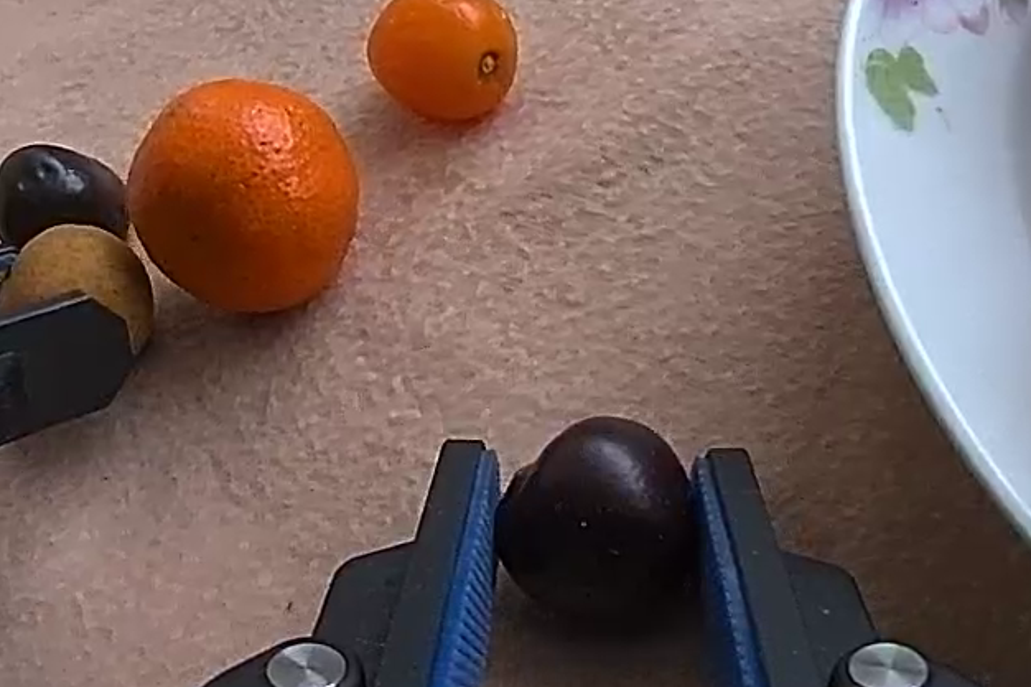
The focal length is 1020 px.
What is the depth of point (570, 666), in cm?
11.7
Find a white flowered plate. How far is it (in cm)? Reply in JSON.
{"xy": [990, 165], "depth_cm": 12.7}
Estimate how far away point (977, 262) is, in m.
0.114
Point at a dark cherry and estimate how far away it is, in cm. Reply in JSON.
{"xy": [597, 514], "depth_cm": 10.9}
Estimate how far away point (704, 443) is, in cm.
13.3
